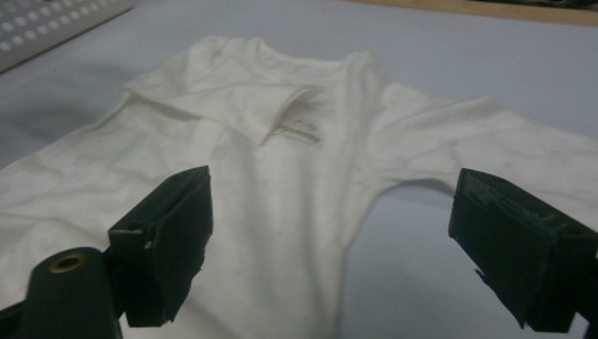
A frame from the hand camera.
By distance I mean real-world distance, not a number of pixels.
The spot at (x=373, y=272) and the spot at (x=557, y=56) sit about 28.2 cm from each other.
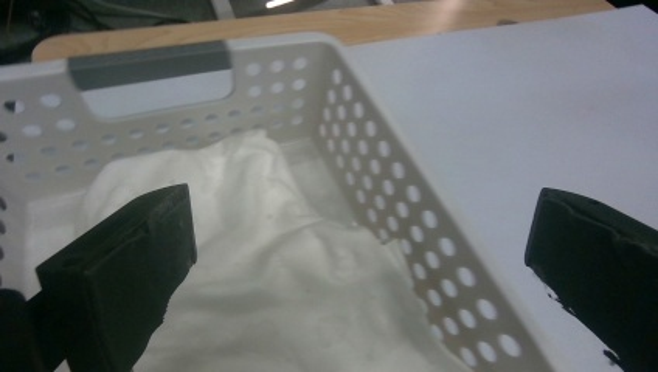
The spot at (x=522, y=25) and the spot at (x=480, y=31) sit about 7.2 cm from each other.
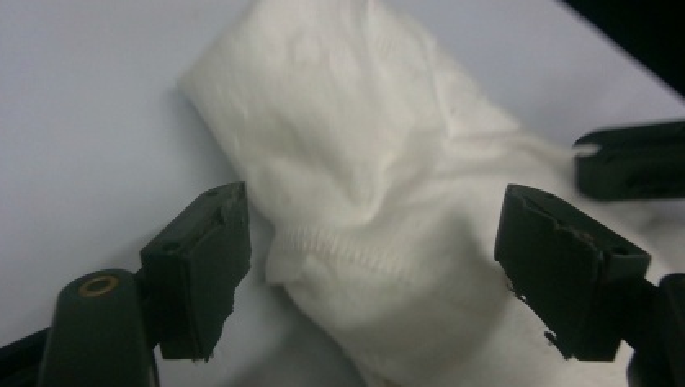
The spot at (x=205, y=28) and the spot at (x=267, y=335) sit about 13.7 cm from each other.
